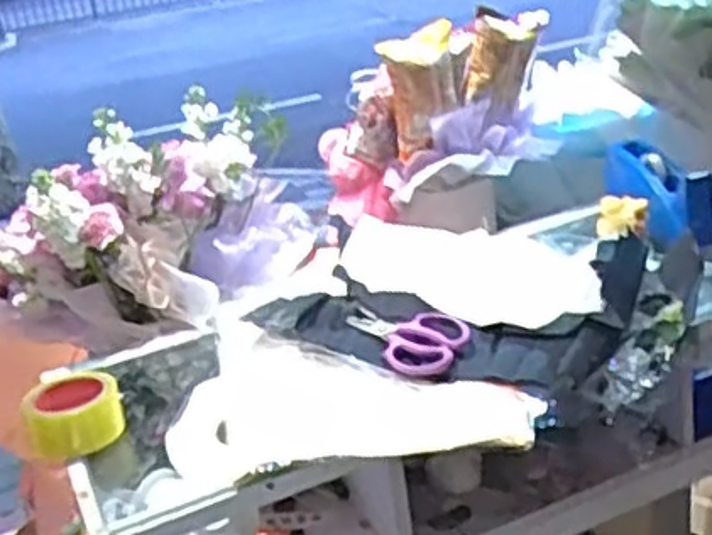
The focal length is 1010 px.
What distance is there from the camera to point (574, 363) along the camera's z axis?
1.028 metres

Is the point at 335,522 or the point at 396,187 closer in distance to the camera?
the point at 335,522

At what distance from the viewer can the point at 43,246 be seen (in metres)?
1.355

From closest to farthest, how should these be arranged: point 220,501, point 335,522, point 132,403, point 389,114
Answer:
point 220,501
point 335,522
point 132,403
point 389,114

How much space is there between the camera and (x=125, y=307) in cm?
140.5

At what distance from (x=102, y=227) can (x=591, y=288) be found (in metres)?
0.643

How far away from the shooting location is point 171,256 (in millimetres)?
1368

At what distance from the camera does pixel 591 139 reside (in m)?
1.758

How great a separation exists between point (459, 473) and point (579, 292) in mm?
274

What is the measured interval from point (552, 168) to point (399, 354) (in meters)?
0.813

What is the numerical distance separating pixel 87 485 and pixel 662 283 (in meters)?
0.665

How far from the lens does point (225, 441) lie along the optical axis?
117.0 cm

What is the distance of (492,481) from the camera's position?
1.186 metres

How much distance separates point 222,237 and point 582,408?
0.613 m

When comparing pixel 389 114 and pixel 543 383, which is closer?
pixel 543 383

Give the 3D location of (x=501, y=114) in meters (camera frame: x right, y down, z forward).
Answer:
(0.259, -0.272, 1.778)

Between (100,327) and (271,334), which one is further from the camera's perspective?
(100,327)

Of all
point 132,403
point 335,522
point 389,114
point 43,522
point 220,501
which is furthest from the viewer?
point 43,522

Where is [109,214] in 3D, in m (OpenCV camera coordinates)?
(-0.322, -0.070, 1.329)

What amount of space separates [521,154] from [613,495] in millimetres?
807

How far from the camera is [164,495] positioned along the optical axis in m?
1.163

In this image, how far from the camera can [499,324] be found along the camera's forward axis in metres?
1.134

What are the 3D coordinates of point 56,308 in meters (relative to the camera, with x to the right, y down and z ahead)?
(-0.409, 0.057, 1.395)
